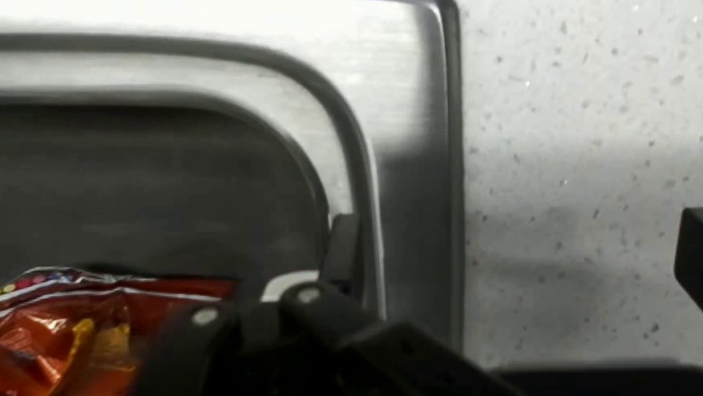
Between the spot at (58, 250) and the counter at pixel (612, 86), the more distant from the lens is the spot at (58, 250).
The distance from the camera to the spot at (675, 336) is 21.6 cm.
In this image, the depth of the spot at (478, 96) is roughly 20.1 cm.
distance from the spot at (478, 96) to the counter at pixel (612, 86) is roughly 4.7 cm
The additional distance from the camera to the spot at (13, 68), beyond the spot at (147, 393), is 12.5 cm.
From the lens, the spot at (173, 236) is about 36.3 cm away.
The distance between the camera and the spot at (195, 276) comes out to 36.7 cm.
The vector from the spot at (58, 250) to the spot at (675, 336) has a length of 33.7 cm.
